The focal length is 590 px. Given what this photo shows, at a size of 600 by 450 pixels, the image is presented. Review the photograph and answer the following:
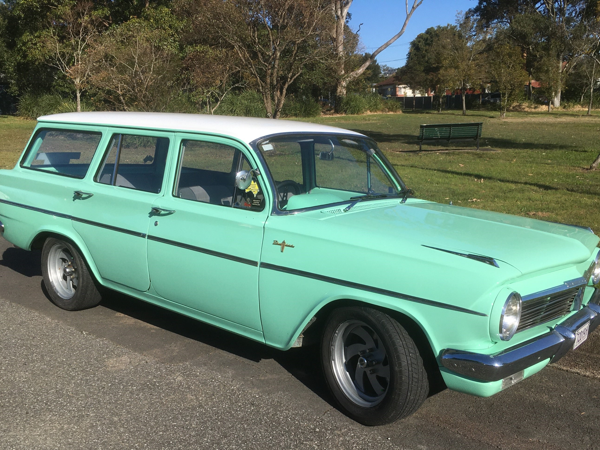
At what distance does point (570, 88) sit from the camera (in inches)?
2154

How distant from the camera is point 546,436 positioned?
3.21 metres

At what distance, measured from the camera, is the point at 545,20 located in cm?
5341

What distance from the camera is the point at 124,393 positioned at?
3670 millimetres

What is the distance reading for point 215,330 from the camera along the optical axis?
4.77 meters

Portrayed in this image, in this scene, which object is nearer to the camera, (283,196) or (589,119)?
(283,196)

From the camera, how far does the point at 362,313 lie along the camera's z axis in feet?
10.4

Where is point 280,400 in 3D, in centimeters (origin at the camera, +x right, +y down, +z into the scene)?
(-12, 107, 360)

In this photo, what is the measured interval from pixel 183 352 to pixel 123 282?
2.29 ft

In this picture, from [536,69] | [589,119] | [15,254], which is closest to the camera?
[15,254]

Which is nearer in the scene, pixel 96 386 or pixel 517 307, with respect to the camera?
pixel 517 307

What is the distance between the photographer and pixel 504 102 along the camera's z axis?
135 feet

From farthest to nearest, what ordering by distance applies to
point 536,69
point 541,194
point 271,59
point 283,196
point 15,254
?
point 536,69 > point 271,59 > point 541,194 > point 15,254 > point 283,196

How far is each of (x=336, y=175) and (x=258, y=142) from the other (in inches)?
31.7

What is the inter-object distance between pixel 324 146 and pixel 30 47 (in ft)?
96.5

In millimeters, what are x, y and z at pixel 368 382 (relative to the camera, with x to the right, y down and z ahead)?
(398, 908, 3407)

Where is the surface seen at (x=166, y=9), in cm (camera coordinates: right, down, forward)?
(-632, -1020, 2808)

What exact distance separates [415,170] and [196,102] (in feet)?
41.9

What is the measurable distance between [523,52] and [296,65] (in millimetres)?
44560

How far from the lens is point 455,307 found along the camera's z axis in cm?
287

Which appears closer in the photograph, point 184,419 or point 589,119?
point 184,419

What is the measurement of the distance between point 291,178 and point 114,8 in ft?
97.6

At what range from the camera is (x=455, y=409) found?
3.53 metres
